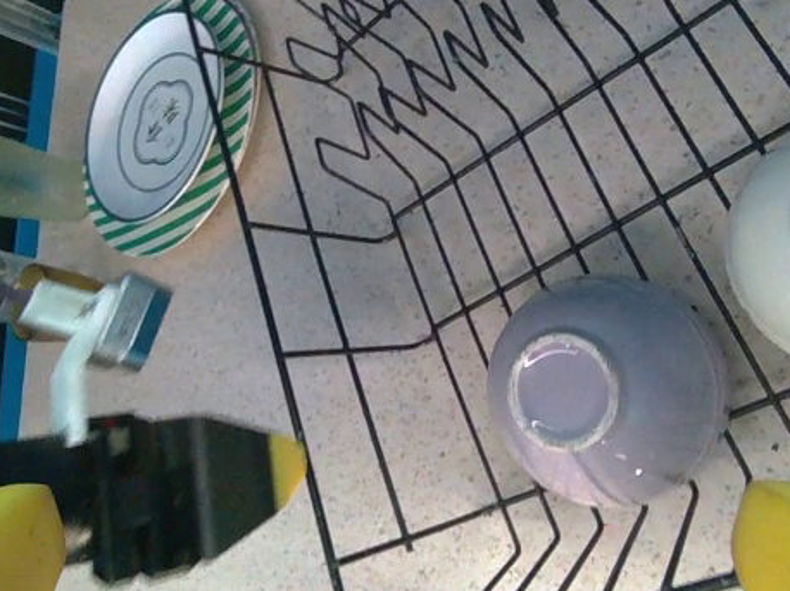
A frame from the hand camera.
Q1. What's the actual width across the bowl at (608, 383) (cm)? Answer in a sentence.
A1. I'd say 10.7 cm.

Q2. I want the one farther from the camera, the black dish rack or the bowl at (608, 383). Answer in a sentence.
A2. The black dish rack lies farther out.

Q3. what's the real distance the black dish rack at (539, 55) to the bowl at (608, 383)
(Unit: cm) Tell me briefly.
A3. Around 23.3 cm.

